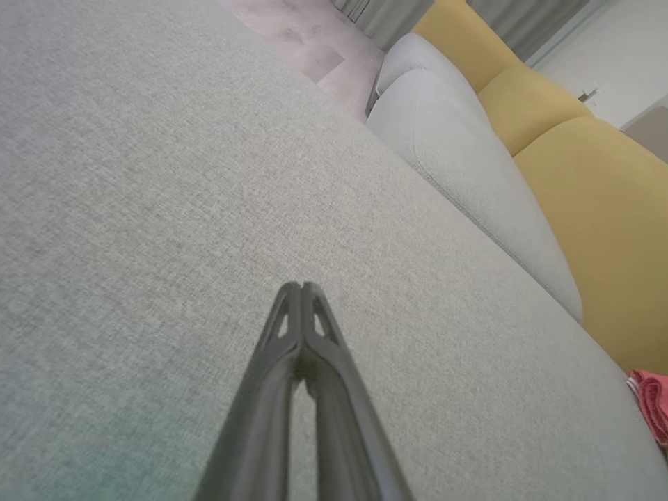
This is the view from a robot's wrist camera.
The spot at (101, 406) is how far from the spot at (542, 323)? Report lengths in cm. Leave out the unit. 38.5
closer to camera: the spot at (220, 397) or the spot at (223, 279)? spot at (220, 397)
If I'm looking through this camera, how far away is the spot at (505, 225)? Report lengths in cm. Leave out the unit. 68.4
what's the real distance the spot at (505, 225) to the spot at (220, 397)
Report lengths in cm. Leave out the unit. 67.9
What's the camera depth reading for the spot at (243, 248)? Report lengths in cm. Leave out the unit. 16.5
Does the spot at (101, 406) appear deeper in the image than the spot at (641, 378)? no
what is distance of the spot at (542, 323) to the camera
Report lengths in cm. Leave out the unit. 35.8
